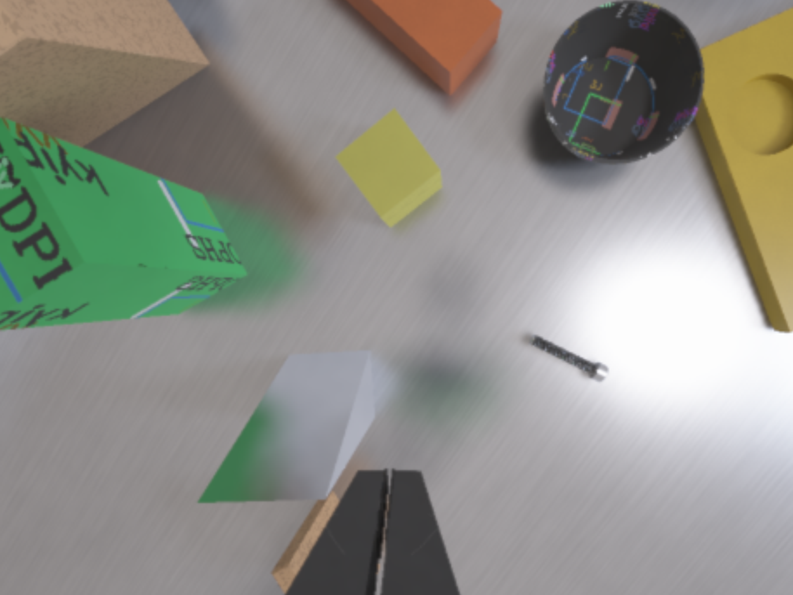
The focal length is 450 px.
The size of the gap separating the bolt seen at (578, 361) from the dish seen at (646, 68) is 81 mm.
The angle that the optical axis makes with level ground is 83 degrees.
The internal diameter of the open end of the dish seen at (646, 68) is 62 mm.
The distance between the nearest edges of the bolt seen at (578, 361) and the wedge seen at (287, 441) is 80 mm.
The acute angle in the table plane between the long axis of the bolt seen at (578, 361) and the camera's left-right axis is 26 degrees.
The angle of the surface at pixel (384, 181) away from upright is 90 degrees.
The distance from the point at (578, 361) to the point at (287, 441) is 137 mm.
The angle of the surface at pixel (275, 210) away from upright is 90 degrees.
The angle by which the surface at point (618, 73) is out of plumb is 90 degrees.
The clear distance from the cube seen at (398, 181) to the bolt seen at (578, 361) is 84 mm.
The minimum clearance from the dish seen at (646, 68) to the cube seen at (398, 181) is 50 mm.
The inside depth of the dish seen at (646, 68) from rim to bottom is 24 mm.
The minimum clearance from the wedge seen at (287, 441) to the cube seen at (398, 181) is 63 mm.
